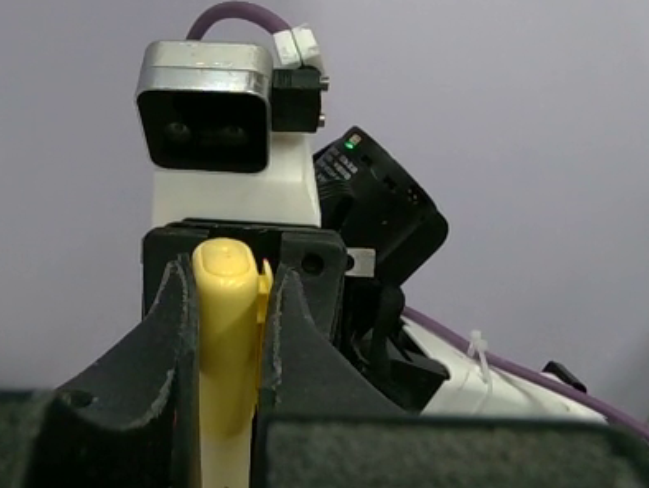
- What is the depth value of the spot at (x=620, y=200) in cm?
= 70.5
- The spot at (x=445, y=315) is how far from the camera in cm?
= 75.0
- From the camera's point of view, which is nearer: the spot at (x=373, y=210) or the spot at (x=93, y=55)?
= spot at (x=373, y=210)
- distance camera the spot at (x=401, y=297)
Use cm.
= 32.1
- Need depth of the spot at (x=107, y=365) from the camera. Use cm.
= 8.8
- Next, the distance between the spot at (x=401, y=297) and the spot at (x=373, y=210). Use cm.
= 5.3
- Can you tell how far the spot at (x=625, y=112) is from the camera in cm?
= 68.2
